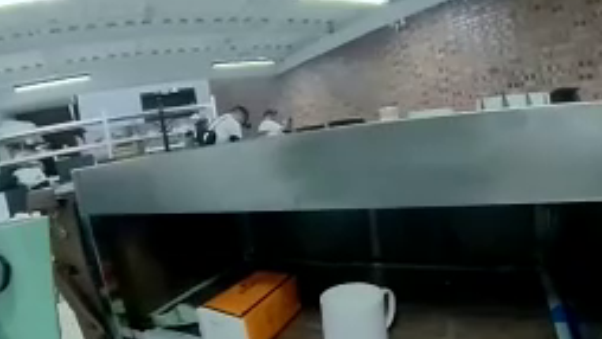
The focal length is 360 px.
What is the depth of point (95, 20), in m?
3.616
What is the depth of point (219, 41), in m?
4.922
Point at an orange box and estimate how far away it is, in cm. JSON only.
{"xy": [247, 311], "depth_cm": 48.6}
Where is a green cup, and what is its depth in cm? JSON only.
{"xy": [22, 292], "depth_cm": 18.4}
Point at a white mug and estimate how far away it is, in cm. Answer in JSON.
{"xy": [354, 325], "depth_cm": 42.6}
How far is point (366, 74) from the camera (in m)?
4.773
